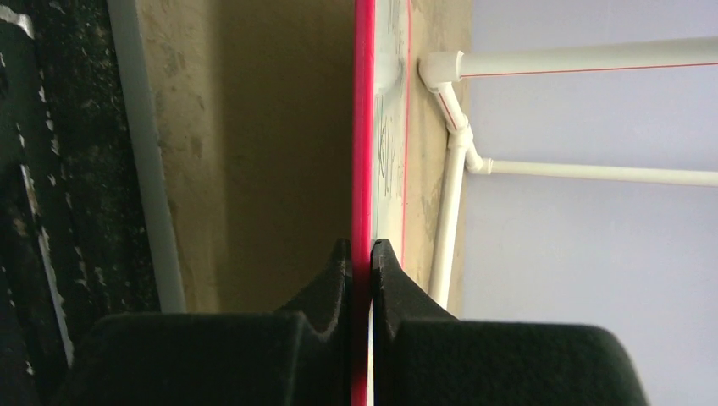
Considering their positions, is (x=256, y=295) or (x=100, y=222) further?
(x=256, y=295)

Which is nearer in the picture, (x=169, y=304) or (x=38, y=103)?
(x=38, y=103)

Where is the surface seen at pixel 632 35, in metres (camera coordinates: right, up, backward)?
(0.464, 0.300, -0.631)

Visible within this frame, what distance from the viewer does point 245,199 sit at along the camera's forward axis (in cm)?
19.2

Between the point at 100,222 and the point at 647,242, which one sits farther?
the point at 647,242

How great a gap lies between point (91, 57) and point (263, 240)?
4.45 inches

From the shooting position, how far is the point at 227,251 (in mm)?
183

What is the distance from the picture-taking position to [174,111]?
151mm

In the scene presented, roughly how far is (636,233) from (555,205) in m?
0.15

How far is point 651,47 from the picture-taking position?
0.34 meters

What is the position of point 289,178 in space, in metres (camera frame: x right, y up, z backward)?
(-0.046, 0.018, -0.225)

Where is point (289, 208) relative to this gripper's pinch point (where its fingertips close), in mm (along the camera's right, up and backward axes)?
(-45, 26, -78)

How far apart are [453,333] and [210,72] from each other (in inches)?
6.72

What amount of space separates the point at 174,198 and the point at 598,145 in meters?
0.75

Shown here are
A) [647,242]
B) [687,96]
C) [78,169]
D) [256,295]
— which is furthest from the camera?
[647,242]

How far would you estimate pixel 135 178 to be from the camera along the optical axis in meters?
0.15

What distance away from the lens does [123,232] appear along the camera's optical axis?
0.499 ft

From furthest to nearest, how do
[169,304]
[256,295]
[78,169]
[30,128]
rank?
[256,295], [169,304], [78,169], [30,128]

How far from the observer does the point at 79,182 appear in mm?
136

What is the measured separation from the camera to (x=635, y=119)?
0.65 metres

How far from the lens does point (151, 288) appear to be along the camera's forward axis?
0.542 feet

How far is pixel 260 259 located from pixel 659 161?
744 millimetres

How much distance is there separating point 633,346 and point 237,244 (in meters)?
0.85

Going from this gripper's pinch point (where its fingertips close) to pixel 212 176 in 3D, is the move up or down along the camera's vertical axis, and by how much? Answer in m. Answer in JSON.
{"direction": "up", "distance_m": 0.041}

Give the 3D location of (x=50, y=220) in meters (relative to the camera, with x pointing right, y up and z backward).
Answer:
(-0.099, -0.004, -0.113)

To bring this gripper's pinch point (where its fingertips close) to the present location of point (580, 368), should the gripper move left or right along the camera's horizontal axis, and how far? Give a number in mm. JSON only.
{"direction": "right", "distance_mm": 20}

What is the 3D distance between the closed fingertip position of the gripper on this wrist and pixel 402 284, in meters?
0.05
